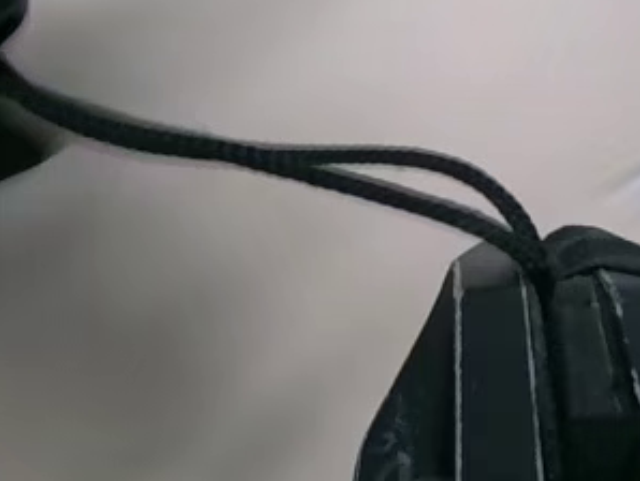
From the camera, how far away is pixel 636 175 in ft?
1.058

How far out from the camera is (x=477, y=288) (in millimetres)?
77

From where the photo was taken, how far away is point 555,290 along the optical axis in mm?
76

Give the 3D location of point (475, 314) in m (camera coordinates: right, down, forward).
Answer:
(0.014, 0.007, 0.074)

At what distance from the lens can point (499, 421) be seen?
63 millimetres

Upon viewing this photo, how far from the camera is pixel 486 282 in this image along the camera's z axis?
3.07 inches

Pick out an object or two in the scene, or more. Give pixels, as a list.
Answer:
- thin drawstring cord (239, 159)

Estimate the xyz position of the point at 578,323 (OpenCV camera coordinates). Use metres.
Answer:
(0.022, 0.007, 0.071)

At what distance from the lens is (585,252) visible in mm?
80

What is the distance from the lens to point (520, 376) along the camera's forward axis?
0.218ft

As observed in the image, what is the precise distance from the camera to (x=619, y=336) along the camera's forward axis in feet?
0.224
